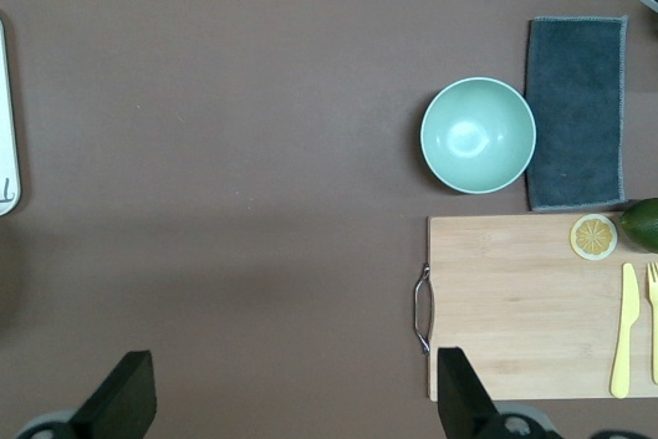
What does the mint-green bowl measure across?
5.2 inches
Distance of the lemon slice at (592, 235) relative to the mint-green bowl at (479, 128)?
7.7 inches
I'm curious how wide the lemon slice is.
2.3 inches
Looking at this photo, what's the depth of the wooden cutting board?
23.8 inches
